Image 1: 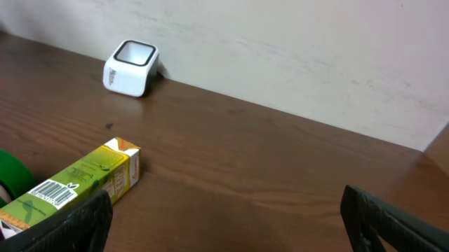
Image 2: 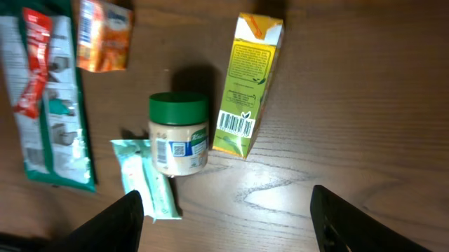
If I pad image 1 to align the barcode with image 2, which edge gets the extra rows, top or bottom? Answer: bottom
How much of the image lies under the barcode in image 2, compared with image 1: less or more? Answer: more
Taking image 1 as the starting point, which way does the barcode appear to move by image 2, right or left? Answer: right
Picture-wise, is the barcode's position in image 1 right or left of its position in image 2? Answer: left
